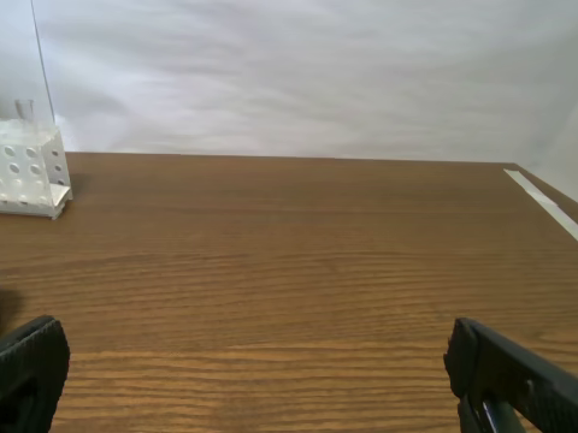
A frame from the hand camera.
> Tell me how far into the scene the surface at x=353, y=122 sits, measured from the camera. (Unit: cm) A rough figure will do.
63
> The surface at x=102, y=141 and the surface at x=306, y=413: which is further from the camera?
surface at x=102, y=141
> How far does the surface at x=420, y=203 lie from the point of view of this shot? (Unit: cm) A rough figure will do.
56
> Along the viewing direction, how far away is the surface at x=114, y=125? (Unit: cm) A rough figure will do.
56
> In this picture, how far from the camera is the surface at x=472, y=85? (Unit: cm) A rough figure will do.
64
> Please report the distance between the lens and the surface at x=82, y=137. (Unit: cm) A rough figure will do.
56
